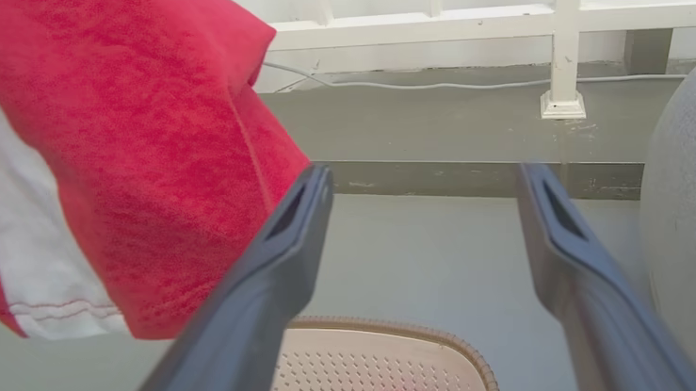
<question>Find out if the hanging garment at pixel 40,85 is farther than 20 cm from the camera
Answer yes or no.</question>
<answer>no</answer>
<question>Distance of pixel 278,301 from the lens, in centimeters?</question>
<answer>8.3 cm</answer>
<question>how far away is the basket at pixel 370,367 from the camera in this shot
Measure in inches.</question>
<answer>19.5 in</answer>
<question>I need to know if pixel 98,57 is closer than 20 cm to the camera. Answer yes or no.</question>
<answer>yes</answer>
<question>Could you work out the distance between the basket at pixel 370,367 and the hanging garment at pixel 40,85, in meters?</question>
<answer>0.434 m</answer>
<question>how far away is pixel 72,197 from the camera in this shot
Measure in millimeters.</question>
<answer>140 mm</answer>
